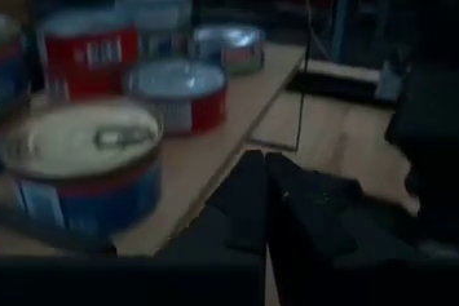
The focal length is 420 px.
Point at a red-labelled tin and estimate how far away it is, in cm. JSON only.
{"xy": [88, 35], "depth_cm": 32.7}
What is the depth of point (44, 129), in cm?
22.8
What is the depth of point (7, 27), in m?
0.263
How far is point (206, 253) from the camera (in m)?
0.058
